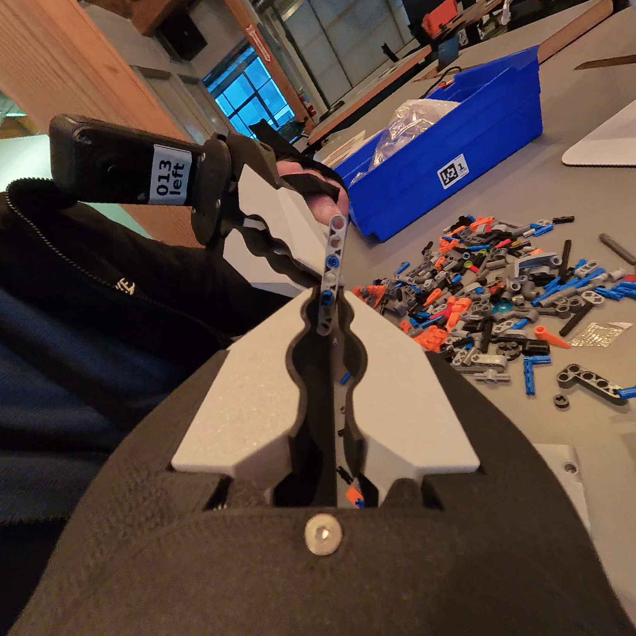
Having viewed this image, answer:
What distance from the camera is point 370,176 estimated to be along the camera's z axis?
42.3cm

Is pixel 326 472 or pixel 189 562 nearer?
pixel 189 562

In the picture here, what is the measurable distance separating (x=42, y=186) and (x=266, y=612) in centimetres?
38.4

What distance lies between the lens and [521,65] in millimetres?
405

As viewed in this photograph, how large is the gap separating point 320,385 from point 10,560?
0.23m

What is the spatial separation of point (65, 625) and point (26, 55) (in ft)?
2.95

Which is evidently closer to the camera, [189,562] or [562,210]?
[189,562]

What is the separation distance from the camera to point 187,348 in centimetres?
34.6

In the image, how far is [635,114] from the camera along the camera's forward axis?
0.33 metres

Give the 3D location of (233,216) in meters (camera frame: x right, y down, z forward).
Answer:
(-0.058, -0.070, 0.219)

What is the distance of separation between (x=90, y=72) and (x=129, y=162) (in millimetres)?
624

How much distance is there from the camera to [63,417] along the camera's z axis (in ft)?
0.79

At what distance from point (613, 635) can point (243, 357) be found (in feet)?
0.28

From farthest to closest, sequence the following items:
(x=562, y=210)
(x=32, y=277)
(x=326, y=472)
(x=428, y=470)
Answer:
(x=562, y=210) → (x=32, y=277) → (x=326, y=472) → (x=428, y=470)

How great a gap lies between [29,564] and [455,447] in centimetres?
25.8

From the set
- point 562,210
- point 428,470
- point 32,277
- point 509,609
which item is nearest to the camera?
point 509,609

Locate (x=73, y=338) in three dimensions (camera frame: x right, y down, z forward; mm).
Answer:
(-213, 19, 279)

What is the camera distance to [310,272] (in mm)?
161

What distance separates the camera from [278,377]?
3.34 inches

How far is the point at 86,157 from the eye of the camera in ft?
0.58

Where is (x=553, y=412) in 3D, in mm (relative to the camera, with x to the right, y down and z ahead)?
(141, 57, 181)

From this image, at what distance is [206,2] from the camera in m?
4.86
